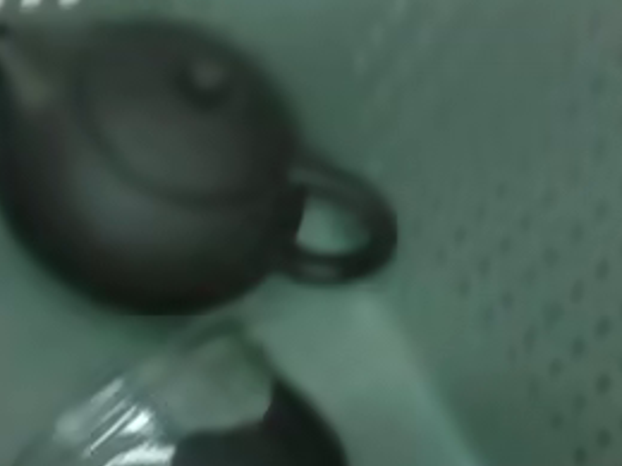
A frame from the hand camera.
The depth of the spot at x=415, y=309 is 38.3 cm.
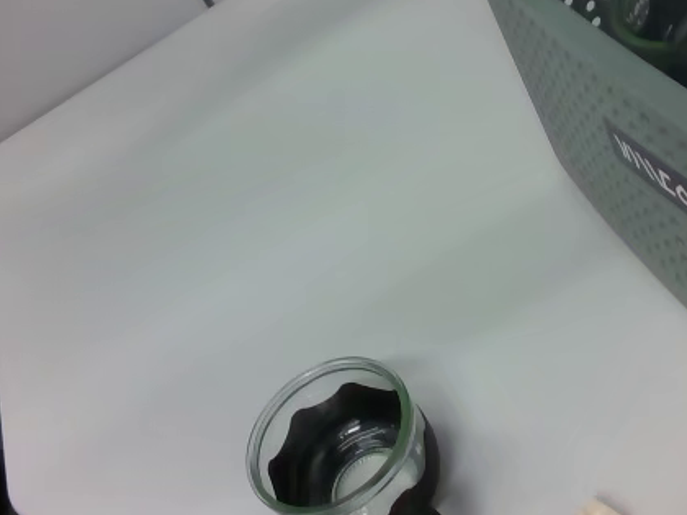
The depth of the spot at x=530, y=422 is 42.4 cm.
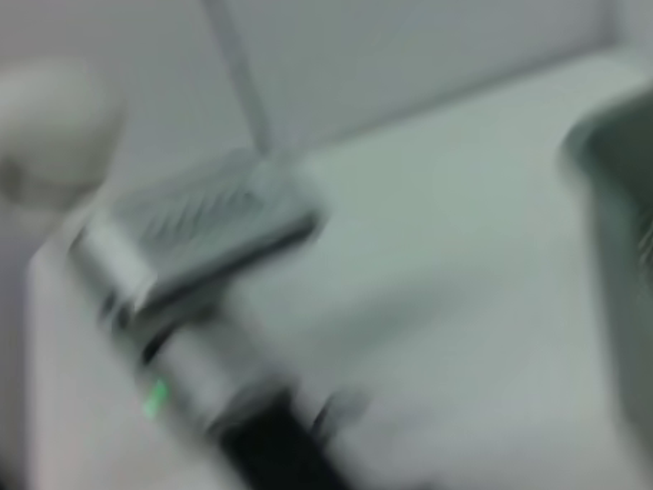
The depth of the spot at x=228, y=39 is 72.1 cm.
